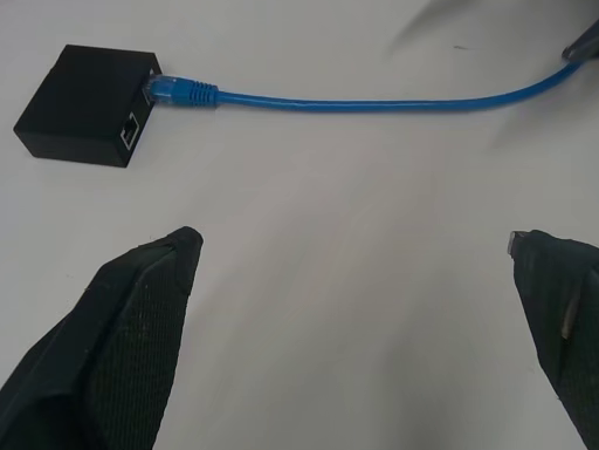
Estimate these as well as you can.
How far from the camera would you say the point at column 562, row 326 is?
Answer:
I'd estimate 7.8 centimeters.
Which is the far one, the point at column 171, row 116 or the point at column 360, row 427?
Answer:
It would be the point at column 171, row 116.
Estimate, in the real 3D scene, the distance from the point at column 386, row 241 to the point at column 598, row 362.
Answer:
Roughly 11.5 centimeters.
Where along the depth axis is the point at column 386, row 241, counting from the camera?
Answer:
The point at column 386, row 241 sits about 18.2 centimeters away.
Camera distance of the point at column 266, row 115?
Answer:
21.8 centimeters, roughly.
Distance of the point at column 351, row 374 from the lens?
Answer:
That's 15.7 centimeters.
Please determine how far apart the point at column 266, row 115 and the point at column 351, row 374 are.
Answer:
12.5 centimeters
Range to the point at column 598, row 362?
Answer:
The camera is 6.8 centimeters from the point at column 598, row 362.
